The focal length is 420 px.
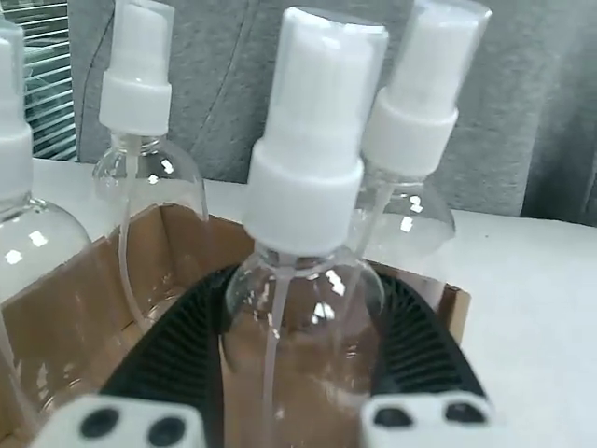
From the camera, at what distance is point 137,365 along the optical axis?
9.3 cm

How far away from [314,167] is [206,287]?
5.4cm

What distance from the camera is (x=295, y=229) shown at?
89 millimetres

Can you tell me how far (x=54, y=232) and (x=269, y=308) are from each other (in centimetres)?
8.5

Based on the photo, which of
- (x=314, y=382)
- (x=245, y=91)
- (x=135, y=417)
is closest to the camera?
(x=135, y=417)

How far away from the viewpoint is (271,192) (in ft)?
0.286

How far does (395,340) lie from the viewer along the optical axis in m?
0.101

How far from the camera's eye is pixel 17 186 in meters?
0.125

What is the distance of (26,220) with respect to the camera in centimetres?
13.2

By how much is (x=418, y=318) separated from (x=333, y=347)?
0.023 meters

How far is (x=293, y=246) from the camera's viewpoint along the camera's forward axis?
0.092 m

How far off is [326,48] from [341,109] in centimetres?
1.1

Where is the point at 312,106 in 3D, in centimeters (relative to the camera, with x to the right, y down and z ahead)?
(0.1, -2.2, 7.8)

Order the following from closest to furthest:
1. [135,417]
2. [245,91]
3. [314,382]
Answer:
[135,417], [314,382], [245,91]

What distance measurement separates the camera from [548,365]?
0.261 metres

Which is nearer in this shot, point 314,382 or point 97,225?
point 314,382

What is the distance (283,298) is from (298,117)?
4.4 cm

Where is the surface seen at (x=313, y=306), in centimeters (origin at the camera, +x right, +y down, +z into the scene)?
(0.2, 2.0, 10.3)

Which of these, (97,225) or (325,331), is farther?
(97,225)

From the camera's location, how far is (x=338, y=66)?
76 millimetres

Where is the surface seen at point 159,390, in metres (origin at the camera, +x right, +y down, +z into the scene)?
(-0.031, 0.035, 0.089)

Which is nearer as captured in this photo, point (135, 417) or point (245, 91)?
point (135, 417)
